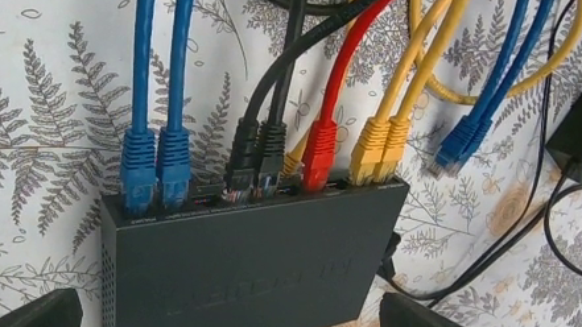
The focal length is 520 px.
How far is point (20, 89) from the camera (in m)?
0.205
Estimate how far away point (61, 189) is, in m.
0.230
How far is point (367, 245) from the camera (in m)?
0.287
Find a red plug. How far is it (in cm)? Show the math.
Location: (317, 160)
Endpoints: (315, 190), (322, 120)
Size in the image = sqrt((322 - 315)^2 + (190 - 120)^2) = 70 px
Real size ≈ 3.5 cm
Distance from the camera = focal length * real size / size in the image = 520 * 3.5 / 70 = 26.0 cm
